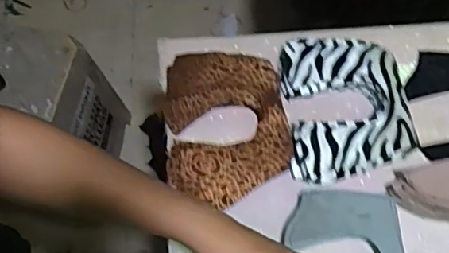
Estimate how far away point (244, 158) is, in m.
0.579
